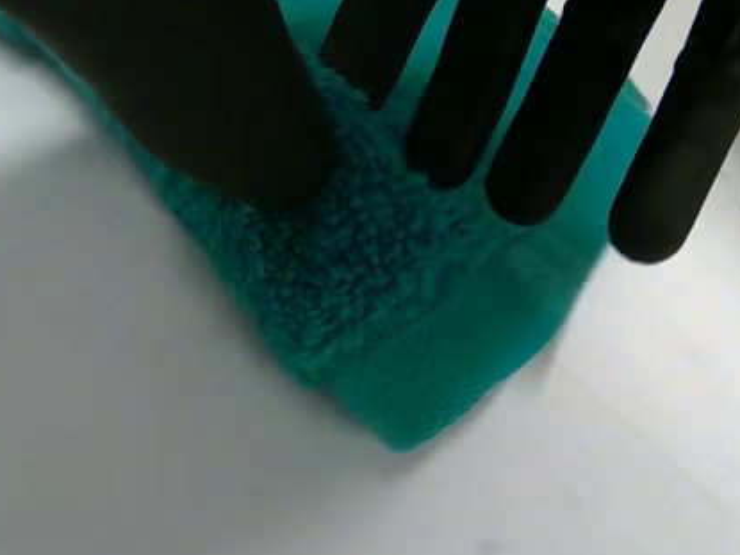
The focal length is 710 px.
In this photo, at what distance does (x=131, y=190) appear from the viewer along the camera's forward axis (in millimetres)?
132

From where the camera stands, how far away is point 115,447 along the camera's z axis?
10.8 cm

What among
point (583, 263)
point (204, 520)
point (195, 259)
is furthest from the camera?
point (583, 263)

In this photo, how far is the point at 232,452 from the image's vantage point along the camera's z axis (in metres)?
0.12

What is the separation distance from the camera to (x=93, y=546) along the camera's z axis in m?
0.10

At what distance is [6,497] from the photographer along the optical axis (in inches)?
3.92

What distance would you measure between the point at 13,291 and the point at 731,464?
0.16 meters

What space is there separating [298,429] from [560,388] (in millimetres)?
64

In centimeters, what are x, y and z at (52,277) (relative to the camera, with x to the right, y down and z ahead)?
(-5.1, 0.0, 11.7)

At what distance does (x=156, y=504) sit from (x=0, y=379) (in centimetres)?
2.9

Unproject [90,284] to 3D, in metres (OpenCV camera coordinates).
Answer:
(-0.046, 0.001, 0.119)

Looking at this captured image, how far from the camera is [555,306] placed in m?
0.16

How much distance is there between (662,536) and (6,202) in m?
0.14

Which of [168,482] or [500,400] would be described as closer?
[168,482]

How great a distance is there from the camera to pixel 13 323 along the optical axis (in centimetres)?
11.1

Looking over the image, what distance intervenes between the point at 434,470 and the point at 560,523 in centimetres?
2.9

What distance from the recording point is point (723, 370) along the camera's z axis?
0.620 feet

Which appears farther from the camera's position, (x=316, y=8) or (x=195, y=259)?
(x=316, y=8)

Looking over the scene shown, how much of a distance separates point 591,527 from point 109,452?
0.09m

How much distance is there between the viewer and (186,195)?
13.3 cm

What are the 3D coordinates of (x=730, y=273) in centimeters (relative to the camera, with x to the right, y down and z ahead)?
(11.9, -0.1, 22.3)

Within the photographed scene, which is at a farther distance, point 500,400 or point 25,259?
point 500,400

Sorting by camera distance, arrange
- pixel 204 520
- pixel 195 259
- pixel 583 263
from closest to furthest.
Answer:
pixel 204 520, pixel 195 259, pixel 583 263
